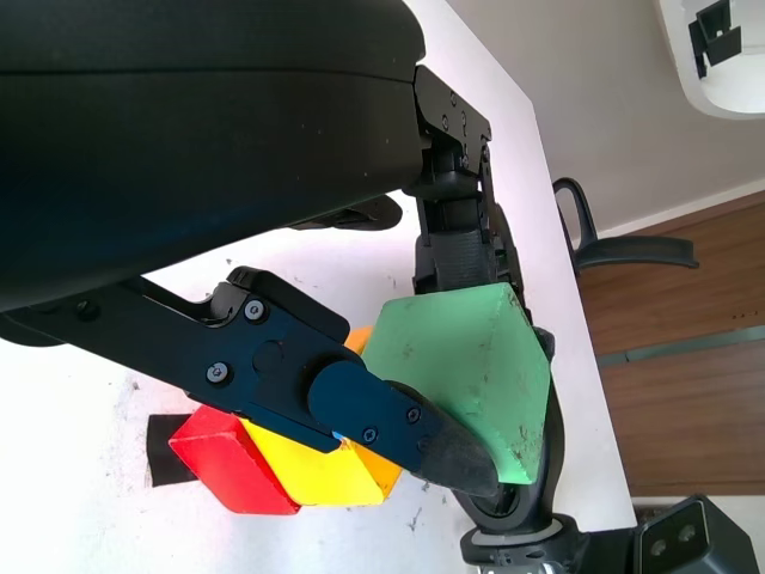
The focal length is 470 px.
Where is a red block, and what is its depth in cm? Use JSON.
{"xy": [213, 445], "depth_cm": 17.9}
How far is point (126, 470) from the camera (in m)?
0.178
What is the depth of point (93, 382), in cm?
17.8
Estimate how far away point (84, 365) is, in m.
0.177
